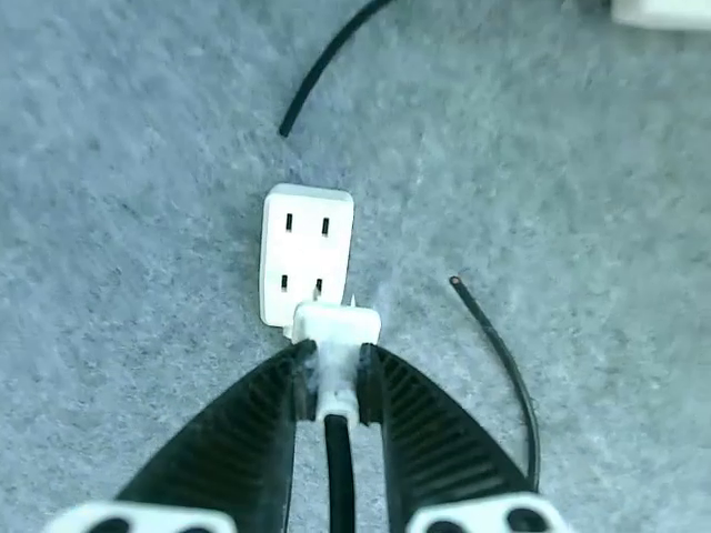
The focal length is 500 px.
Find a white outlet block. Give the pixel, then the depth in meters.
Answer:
(303,247), 0.172 meters

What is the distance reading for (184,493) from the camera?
3.17 inches

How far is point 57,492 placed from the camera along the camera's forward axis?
0.213 metres

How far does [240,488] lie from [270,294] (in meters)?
0.098

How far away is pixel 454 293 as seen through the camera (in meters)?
0.196

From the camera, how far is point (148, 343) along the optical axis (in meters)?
0.196

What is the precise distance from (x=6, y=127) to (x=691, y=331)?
0.886 ft

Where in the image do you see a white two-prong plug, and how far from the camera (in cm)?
(334,325), 13.4 cm

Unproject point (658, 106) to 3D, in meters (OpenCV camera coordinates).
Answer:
(0.105, -0.058, 0.182)

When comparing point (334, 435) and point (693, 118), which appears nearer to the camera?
point (334, 435)

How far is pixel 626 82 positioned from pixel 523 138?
1.59 inches

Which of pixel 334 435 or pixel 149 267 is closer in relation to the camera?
pixel 334 435

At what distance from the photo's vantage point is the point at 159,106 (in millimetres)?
173

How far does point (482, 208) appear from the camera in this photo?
0.188 metres

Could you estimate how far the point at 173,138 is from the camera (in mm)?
176

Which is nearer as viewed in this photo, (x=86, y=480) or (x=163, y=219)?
(x=163, y=219)

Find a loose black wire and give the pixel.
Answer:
(500, 355)

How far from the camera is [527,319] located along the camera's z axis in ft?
0.658

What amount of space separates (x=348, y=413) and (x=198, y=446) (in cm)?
3.9

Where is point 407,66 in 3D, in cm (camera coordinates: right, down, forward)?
(1.3, -6.9, 17.3)
